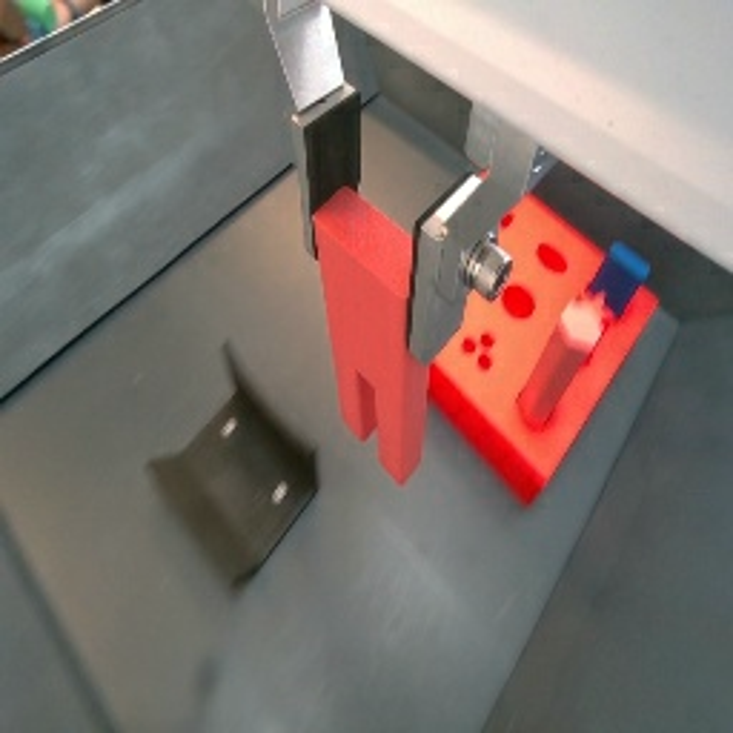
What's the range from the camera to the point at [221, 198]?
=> roughly 57.5 cm
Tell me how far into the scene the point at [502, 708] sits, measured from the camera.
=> roughly 36.0 cm
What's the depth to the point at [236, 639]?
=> roughly 38.4 cm
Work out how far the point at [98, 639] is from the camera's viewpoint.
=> roughly 37.9 cm
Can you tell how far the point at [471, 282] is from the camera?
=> roughly 11.0 cm
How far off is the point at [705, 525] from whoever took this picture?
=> roughly 36.1 cm
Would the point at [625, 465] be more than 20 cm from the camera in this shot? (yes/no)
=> yes
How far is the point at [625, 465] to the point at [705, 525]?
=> roughly 9.1 cm
